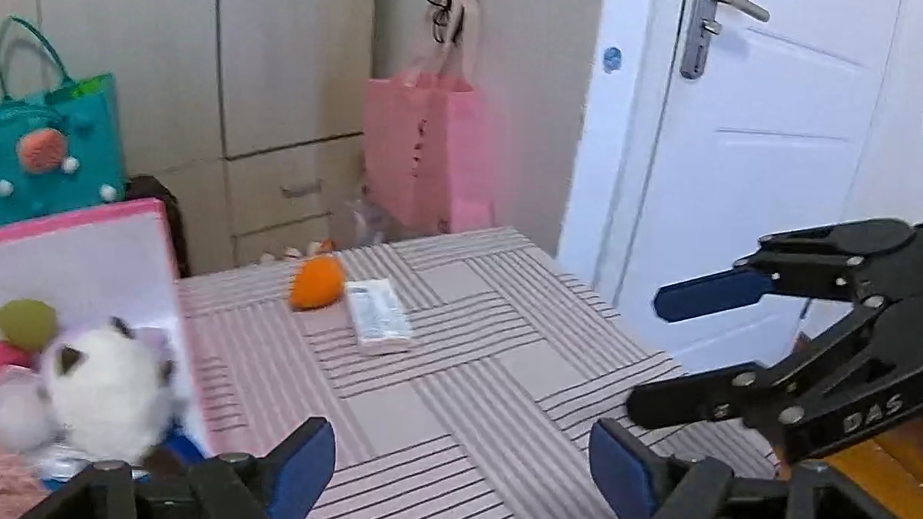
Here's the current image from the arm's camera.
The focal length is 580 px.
Measured from the camera, the closer of the striped table located at (449, 435) and the orange soft toy located at (317, 282) is the striped table.
Measured from the camera, the closer of the white plush cat located at (104, 389) and the white tissue pack located at (378, 318) is the white plush cat.
Measured from the camera, the closer of the teal bag located at (31, 159) and the pink paper bag located at (423, 151) is the teal bag.
In this image, the depth of the white door located at (757, 90) is roughly 85.1 cm.
